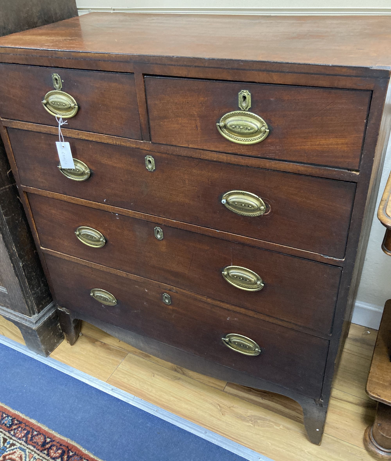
Estimate the camera's range to the furniture leg at (69, 325). Give it in meters.
~1.85 meters
Roughly how far is the point at (283, 265) from the furniture leg at (69, 325) in the actual scene? Give it in meters.
~0.80 meters
Quick one: the point at (275, 71) or the point at (283, 265), which is farther out from the camera?
the point at (283, 265)
Please tell me the depth of the point at (314, 345) as seen from the camera. Give it in meters.
~1.40 meters
Find the distance between the point at (237, 260) and the point at (275, 71). Give it in meters.
~0.44 meters
the depth at the point at (237, 260)? Give it in meters.
~1.37 meters
